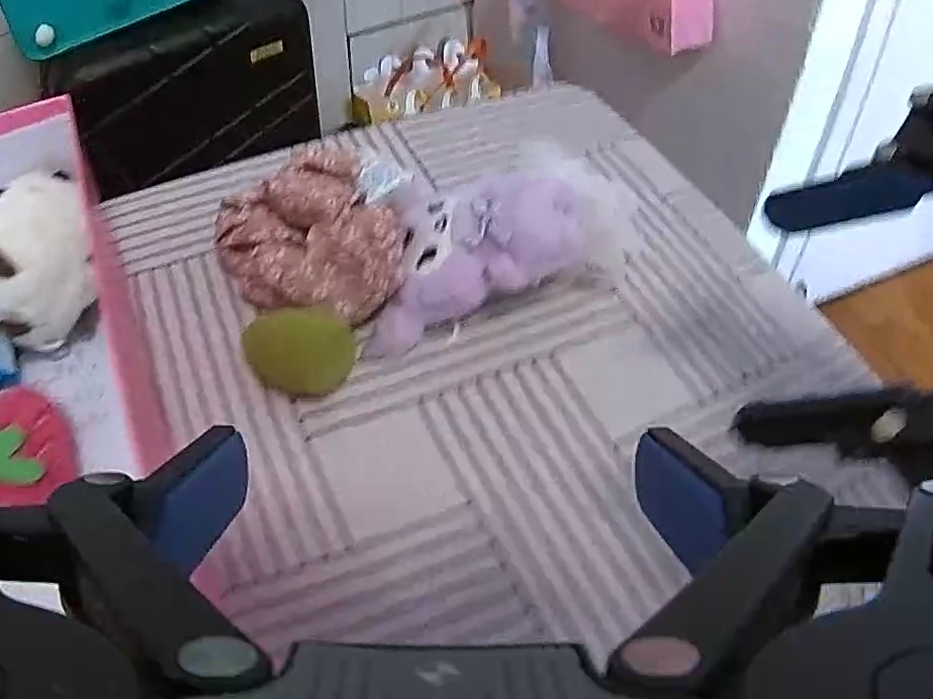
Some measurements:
If you convert top-origin pixel y to y-up coordinates using y' = height - y, which has the smaller y', the green sponge at pixel <303, 348> or the purple plush toy at pixel <510, 230>? the green sponge
Should a planner that only sees the left half of the picture be able to grasp the panda plush at pixel <27, 248>? yes
Would a gripper nudging the green sponge at pixel <303, 348> straight to the image's closest side edge push it left or right? left
If the purple plush toy at pixel <510, 230>'s image x-coordinate (increasing rightward) were mistakenly reported using the green sponge at pixel <303, 348>'s, would the value be too small or too large? too small
If I want to set a napkin beside the purple plush toy at pixel <510, 230> on the side facing the panda plush at pixel <27, 248>, which side of the purple plush toy at pixel <510, 230> is that in the image, left or right? left
